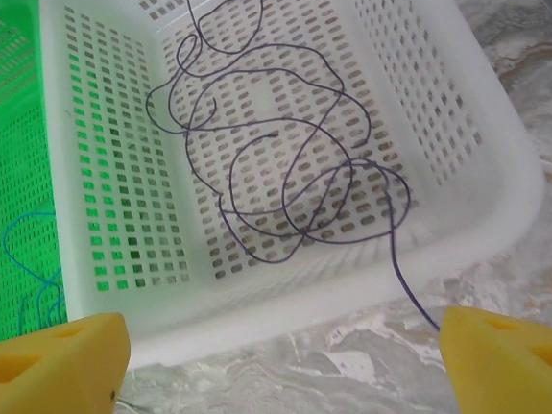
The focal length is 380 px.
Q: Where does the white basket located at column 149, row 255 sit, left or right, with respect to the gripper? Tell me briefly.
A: My answer: left.
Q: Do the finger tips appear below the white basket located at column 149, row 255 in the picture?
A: Yes.
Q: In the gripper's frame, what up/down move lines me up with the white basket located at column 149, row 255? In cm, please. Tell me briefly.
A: It's 9.7 centimeters down.
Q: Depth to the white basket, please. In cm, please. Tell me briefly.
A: 28.5 centimeters from the camera.
